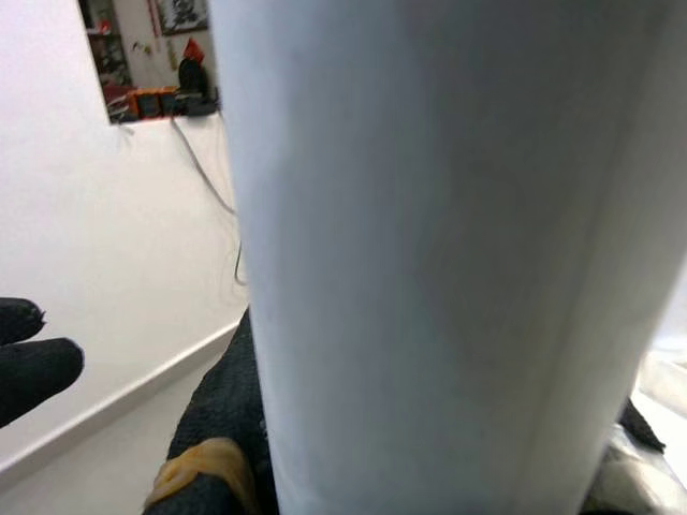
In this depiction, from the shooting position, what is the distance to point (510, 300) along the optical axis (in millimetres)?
48

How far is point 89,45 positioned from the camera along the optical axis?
2.999 ft

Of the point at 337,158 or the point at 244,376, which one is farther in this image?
the point at 244,376

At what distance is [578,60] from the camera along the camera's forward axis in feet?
0.130

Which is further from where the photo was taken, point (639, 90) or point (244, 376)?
point (244, 376)

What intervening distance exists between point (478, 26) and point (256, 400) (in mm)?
60

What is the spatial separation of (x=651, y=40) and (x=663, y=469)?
58 millimetres

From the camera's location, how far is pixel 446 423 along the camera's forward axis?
5.5 centimetres

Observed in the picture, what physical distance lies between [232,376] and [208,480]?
0.052 feet

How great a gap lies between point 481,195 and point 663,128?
0.065 feet

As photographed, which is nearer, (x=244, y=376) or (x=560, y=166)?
(x=560, y=166)

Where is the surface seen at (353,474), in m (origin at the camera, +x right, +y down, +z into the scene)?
(0.002, 0.031, 0.061)

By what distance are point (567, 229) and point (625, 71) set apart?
16mm

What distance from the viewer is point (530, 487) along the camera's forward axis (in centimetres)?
5.9

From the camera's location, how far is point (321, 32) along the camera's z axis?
0.042 m

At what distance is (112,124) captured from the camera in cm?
97.9

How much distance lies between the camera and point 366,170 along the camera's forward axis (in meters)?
0.045

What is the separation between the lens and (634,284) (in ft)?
0.166

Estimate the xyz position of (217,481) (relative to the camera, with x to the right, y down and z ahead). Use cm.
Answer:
(-1.8, 3.3, 6.2)

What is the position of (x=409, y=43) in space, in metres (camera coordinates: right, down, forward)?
(0.007, -0.020, 0.040)
